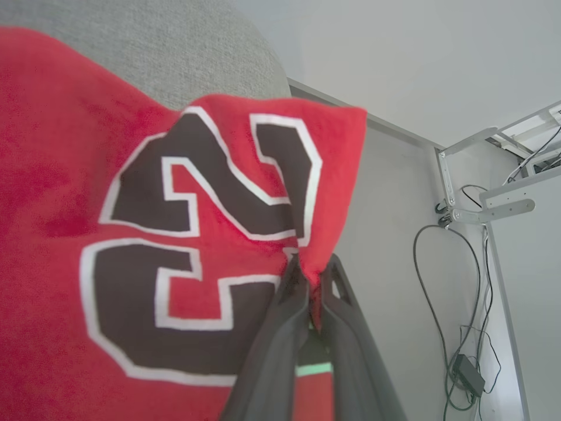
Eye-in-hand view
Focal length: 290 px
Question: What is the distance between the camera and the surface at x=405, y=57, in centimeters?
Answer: about 59.3 cm

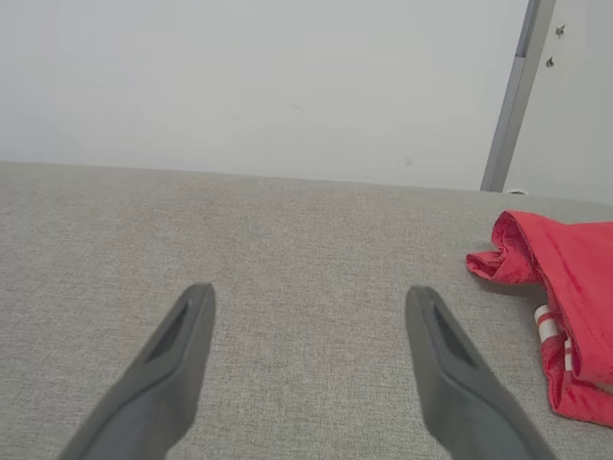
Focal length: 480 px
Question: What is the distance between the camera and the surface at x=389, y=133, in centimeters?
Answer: about 61.3 cm

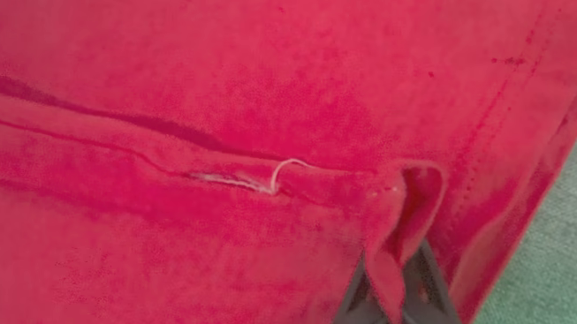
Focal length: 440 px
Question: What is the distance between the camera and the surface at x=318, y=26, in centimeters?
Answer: about 12.1 cm

